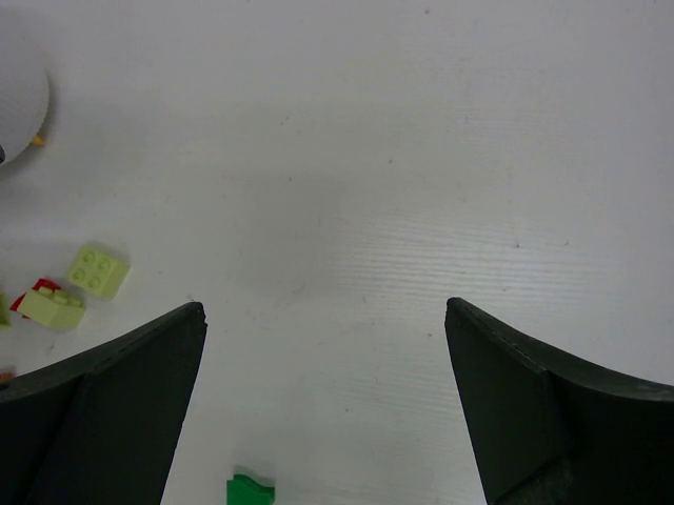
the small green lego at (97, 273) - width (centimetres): 4.1
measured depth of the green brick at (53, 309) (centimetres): 32.3
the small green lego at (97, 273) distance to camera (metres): 0.338
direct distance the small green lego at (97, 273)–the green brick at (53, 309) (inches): 1.6
